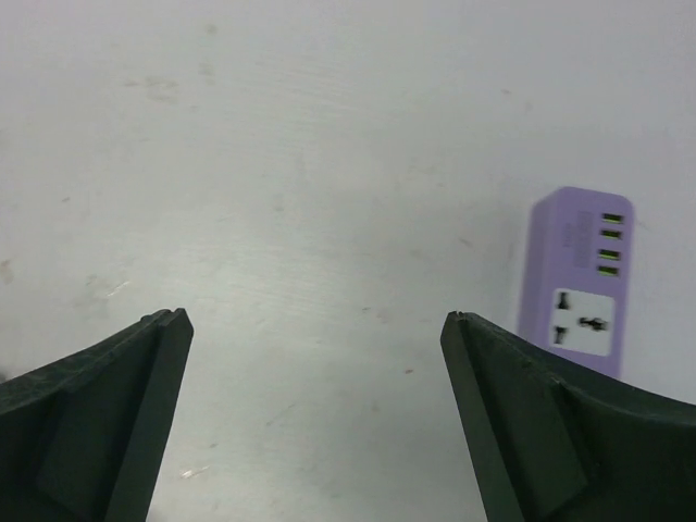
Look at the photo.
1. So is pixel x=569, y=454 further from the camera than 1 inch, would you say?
Yes.
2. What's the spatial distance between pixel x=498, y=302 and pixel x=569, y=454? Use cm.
23.3
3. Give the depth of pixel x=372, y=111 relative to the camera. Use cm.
32.0
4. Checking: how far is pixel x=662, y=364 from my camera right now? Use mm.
300
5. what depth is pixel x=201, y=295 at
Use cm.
29.8
